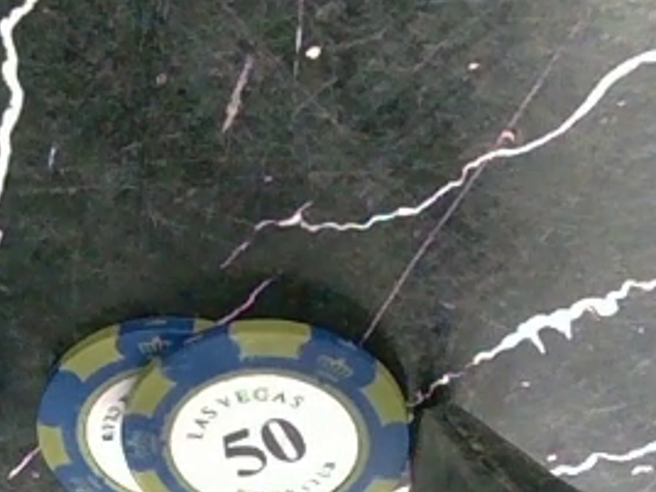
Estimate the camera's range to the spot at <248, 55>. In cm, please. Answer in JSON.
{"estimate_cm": 12.0}
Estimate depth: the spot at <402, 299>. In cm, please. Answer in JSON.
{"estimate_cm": 13.9}
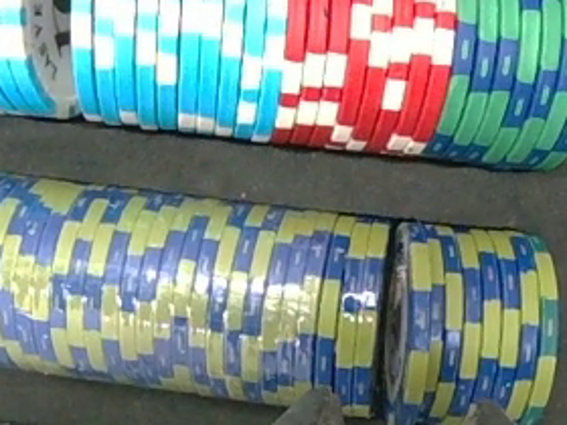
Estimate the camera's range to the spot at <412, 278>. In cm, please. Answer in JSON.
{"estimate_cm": 15.5}
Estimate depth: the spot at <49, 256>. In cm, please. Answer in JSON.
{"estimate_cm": 16.6}
